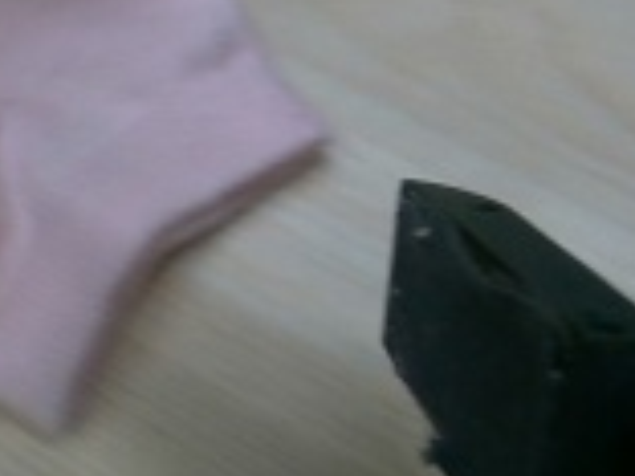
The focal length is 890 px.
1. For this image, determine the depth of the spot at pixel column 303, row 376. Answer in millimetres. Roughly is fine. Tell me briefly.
129mm or so.
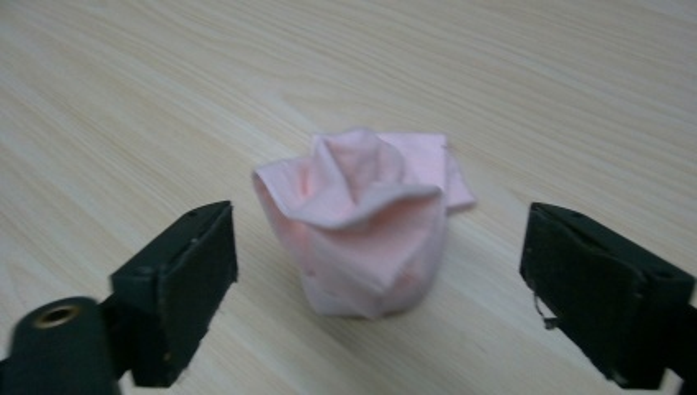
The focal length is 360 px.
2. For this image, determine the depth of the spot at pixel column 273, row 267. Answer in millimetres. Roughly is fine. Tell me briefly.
186mm or so.
